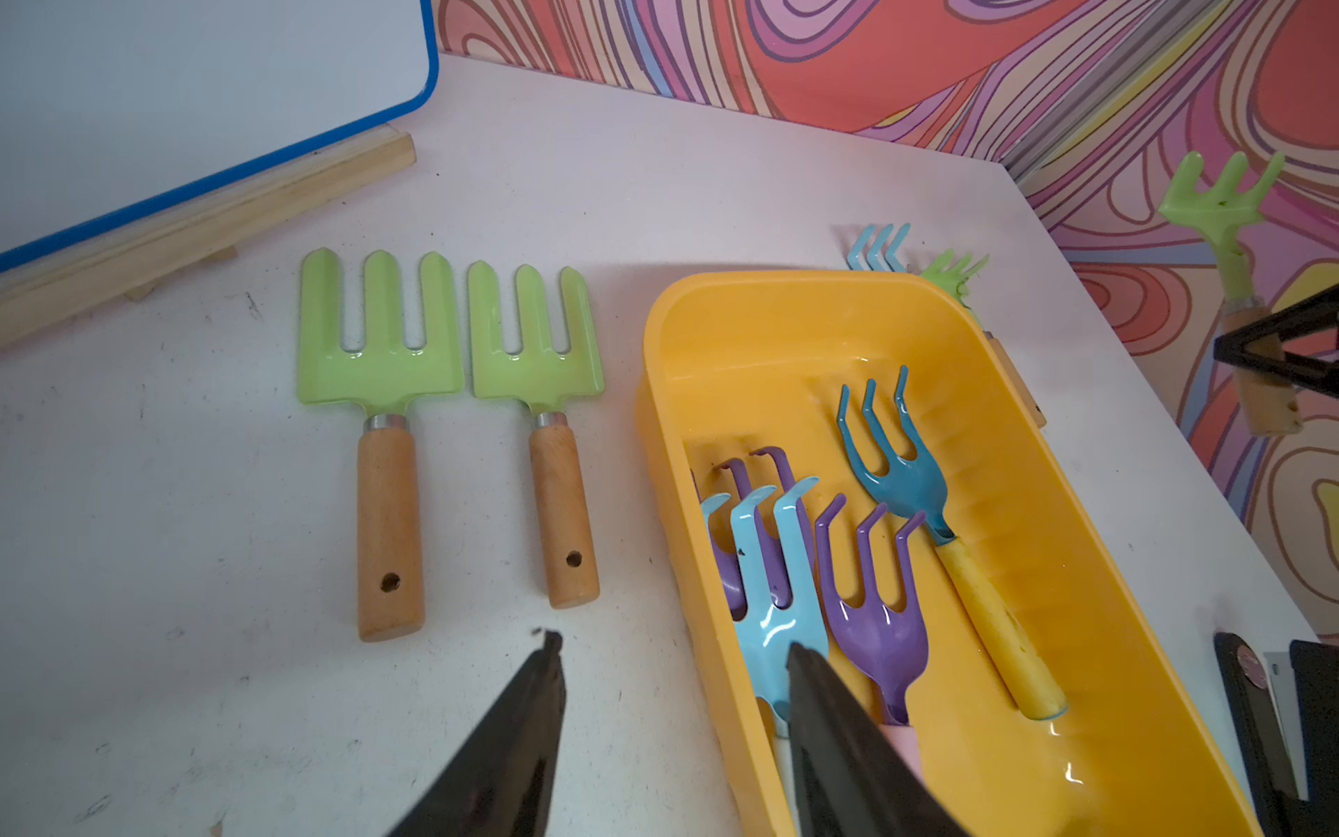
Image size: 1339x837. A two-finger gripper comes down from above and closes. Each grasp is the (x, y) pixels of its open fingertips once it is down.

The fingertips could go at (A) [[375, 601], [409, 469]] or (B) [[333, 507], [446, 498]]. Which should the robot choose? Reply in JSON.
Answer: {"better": "B", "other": "too_narrow"}

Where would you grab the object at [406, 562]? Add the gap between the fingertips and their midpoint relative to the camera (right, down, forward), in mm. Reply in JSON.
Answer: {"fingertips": [[332, 534], [448, 514]], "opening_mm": 44, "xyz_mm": [-119, 45, 201]}

